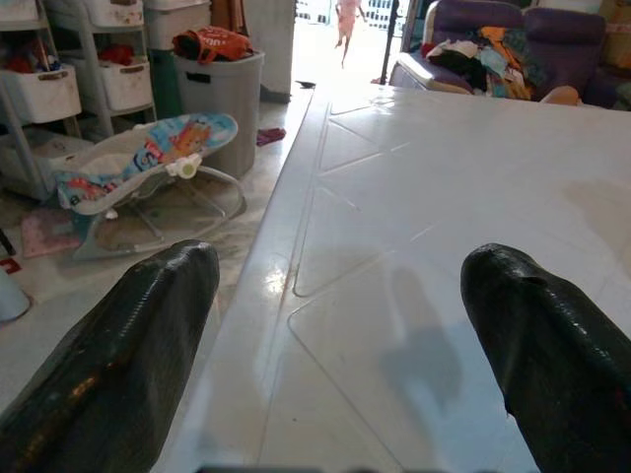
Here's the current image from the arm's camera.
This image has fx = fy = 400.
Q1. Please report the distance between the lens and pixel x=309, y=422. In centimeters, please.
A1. It's about 16.6 centimeters away.

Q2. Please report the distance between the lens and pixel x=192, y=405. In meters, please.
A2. The camera is 0.166 meters from pixel x=192, y=405.

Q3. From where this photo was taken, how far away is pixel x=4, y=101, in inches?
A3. Depth: 48.0 inches.

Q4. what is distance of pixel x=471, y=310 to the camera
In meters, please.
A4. Close to 0.099 meters.

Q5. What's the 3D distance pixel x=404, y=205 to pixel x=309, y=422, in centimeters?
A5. It's about 20.6 centimeters.

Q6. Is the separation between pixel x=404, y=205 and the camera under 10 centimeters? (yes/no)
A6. no

